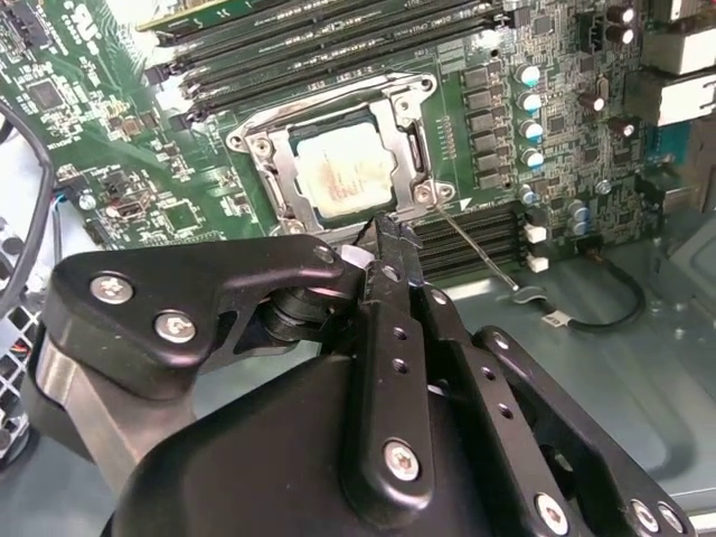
Could you check which is nearer to the camera, the cpu cover seen at <416, 145> or the thin metal lever rod seen at <486, 258>?
Answer: Should be the cpu cover.
depth of the surface at <386, 181>
I need it in centimeters.
Answer: 22.1 centimetres or so.
Which one is closer to the lens, the surface at <636, 429> or the surface at <454, 330>, in this image?
Answer: Should be the surface at <454, 330>.
